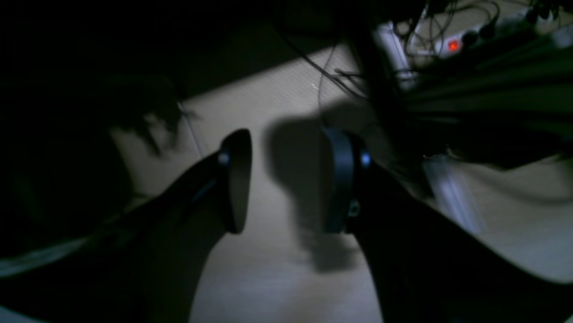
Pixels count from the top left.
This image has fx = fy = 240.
the point at [232, 107] camera depth ... 0.65 m
spatial distance the point at [232, 107] to the point at [327, 282] ... 0.55 m
Distance (the point at [519, 201], the point at [258, 258]) ... 0.67 m
estimated depth of the point at [515, 199] ... 0.55 m
depth at the point at [258, 258] ... 0.73 m
line length the point at [515, 199] to the point at [521, 199] ... 0.01 m
